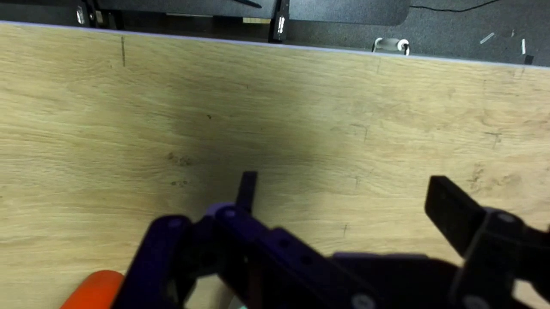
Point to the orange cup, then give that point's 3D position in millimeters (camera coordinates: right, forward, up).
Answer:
[95,291], at (-191, 330, -143)

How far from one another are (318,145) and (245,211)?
225mm

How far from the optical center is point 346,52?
11.99 inches

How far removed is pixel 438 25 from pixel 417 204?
102.2 centimetres

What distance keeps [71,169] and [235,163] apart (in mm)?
164

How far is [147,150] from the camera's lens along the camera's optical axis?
1.044 feet

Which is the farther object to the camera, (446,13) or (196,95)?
(446,13)

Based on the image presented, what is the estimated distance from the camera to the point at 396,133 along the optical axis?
0.341m

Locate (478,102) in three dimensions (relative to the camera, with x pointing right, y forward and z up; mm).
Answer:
(216, 338, 57)

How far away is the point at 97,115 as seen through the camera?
300 mm

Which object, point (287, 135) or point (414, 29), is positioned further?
point (414, 29)

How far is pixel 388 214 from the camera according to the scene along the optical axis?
380 mm

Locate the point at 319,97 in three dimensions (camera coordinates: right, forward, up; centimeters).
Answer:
(4.2, 31.7, 5.8)

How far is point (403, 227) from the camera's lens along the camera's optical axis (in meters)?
0.390

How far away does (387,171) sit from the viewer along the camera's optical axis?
1.174ft

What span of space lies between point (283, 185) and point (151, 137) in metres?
0.146

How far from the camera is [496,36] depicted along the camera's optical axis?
1.185 metres
